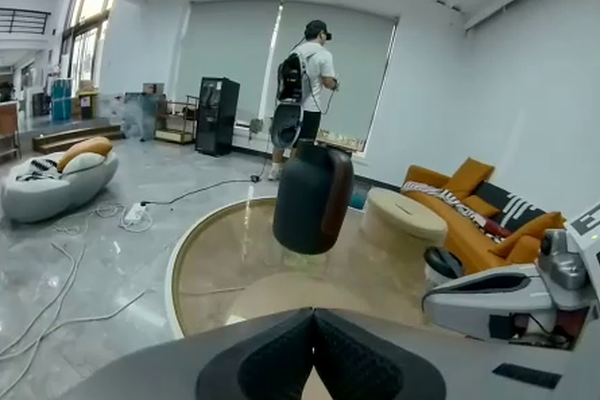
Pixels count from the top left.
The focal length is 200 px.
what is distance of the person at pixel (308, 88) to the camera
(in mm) 1719 mm
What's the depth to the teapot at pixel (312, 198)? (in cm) 31.4 cm
